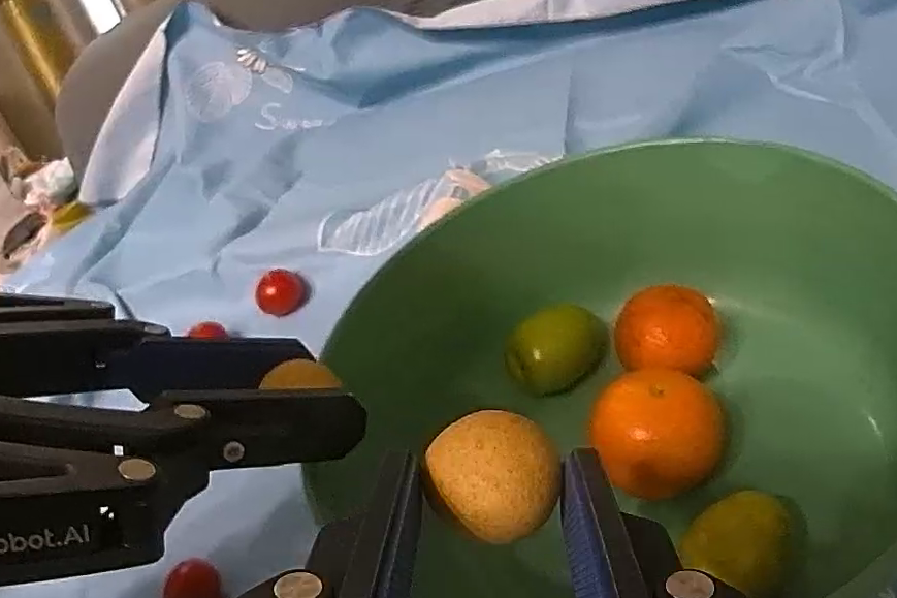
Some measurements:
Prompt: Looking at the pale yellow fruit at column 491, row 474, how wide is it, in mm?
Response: 26 millimetres

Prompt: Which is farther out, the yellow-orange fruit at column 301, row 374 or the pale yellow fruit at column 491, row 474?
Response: the yellow-orange fruit

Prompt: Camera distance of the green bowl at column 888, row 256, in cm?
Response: 18.0 centimetres

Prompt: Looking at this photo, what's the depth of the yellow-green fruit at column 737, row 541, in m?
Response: 0.157 metres

